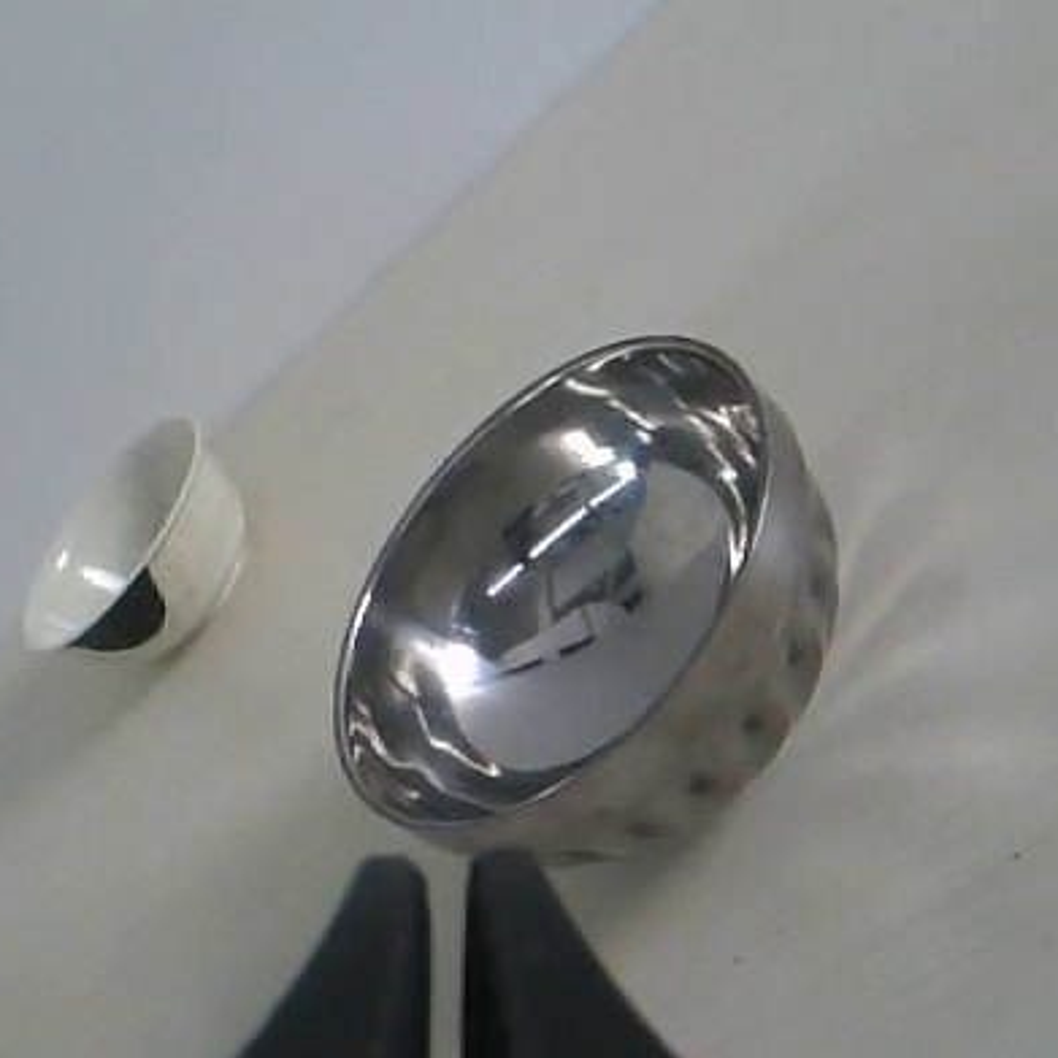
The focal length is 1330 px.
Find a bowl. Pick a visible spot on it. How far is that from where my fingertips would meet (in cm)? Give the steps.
Where the fingertips would meet: pixel (442, 948), depth ≈ 12.0 cm
Bowl: pixel (588, 642), depth ≈ 33.8 cm
Forward = object depth − fingertip depth = 33.8 − 12.0 = 21.8 cm
Right of the fingertips ≈ 3.6 cm
Down from the fingertips ≈ -2.0 cm
Straight-line distance = √(forward² + right² + down²) = √(21.8² + 3.6² + (-2.0)²) = 22.2 cm
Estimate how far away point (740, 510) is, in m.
0.314
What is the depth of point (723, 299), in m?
0.451
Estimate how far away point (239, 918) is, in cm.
45.5
